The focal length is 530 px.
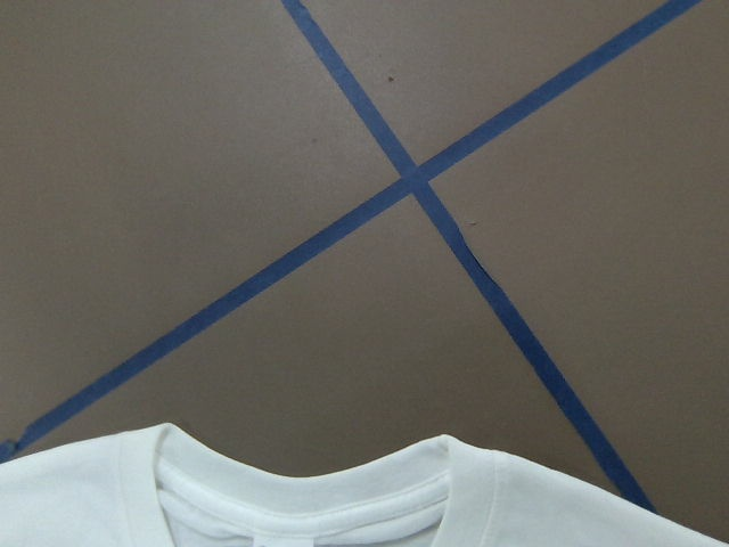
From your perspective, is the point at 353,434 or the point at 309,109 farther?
the point at 309,109

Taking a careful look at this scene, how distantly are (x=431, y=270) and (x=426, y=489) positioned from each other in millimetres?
106

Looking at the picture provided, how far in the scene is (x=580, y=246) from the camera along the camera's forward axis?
0.866 feet

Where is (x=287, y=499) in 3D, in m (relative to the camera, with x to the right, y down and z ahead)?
(-0.038, 0.112, 0.259)

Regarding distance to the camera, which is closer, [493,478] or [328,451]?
[493,478]

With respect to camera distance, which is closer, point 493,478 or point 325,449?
point 493,478

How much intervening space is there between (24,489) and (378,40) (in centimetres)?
30.1

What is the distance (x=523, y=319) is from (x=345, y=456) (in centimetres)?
11.2

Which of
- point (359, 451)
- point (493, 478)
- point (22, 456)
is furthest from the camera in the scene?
point (22, 456)

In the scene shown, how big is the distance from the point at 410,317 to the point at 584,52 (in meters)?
0.169

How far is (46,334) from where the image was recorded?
29.8cm

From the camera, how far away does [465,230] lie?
0.274 metres

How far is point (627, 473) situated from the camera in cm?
24.3

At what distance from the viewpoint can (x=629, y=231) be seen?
262mm

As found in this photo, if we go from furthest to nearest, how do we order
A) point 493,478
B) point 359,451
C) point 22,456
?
1. point 22,456
2. point 359,451
3. point 493,478

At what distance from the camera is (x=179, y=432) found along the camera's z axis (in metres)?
0.271

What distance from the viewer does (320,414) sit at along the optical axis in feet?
0.883

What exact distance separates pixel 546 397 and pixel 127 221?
0.810ft

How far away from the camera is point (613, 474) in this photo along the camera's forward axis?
0.244 metres

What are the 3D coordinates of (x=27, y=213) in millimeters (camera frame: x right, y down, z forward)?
(-202, -35, 314)

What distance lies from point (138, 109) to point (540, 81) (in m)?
0.233

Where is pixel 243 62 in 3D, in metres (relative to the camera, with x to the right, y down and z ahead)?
(-0.073, -0.124, 0.311)

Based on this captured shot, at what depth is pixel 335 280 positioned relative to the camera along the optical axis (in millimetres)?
280
